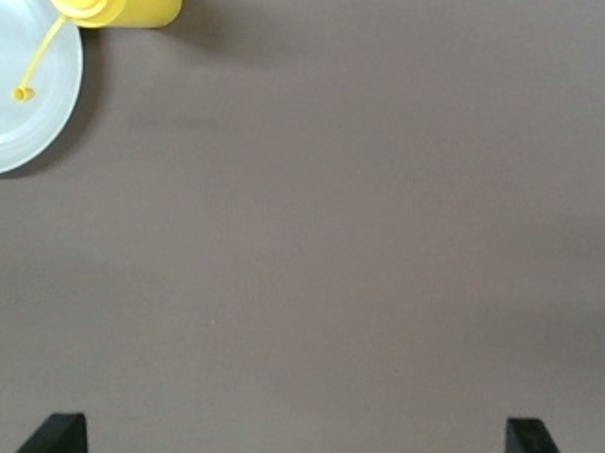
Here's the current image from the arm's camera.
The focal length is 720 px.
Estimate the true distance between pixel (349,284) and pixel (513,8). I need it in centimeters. Approximately 26.0 centimetres.
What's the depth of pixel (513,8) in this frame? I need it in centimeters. Depth: 52.9 centimetres.
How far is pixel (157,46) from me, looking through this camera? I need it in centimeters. Looks like 57.0 centimetres.
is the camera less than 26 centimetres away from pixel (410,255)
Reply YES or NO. NO
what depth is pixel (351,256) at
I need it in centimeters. Its depth is about 59.9 centimetres.
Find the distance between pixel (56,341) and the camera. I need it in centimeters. Its depth is about 65.3 centimetres.
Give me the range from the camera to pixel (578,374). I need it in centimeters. Estimated at 60.5 centimetres.
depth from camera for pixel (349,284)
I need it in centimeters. About 60.6 centimetres.
